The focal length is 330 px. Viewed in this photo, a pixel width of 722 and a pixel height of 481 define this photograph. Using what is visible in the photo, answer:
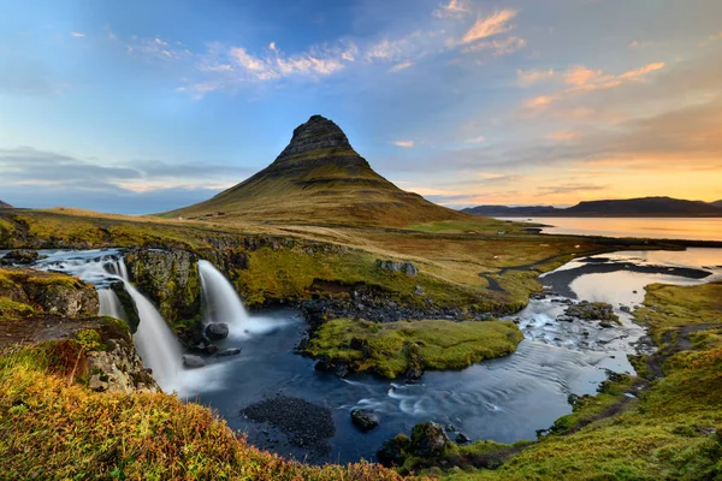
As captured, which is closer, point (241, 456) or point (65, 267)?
point (241, 456)

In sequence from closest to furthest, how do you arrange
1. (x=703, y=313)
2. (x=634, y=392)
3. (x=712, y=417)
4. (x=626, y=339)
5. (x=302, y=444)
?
(x=712, y=417)
(x=302, y=444)
(x=634, y=392)
(x=626, y=339)
(x=703, y=313)

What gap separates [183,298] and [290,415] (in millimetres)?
20635

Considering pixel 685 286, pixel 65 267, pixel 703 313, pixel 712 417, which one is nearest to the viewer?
pixel 712 417

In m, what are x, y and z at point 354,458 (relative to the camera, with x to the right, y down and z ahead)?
(-0.37, 12.25, 18.47)

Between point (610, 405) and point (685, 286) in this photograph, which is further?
point (685, 286)

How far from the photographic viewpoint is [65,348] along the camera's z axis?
12.1 meters

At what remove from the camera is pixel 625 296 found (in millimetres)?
59750

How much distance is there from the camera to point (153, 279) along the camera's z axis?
110 ft

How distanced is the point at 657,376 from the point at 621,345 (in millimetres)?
9166

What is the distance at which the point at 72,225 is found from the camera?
4847 centimetres

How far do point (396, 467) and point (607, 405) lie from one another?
51.8 feet

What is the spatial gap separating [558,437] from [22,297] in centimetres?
3147

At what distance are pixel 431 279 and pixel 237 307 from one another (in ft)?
102

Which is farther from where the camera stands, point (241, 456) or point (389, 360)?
point (389, 360)

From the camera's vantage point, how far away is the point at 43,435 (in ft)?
21.8

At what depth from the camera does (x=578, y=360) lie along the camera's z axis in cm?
3164

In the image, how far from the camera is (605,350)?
111ft

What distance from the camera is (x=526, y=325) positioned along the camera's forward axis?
4253 centimetres

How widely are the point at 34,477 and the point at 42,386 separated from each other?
3147 mm

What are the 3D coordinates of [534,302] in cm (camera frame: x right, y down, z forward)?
(2908, 1036, 5506)

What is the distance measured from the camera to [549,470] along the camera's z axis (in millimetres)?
12070

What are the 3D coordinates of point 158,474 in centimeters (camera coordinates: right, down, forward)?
(-396, 457, 643)
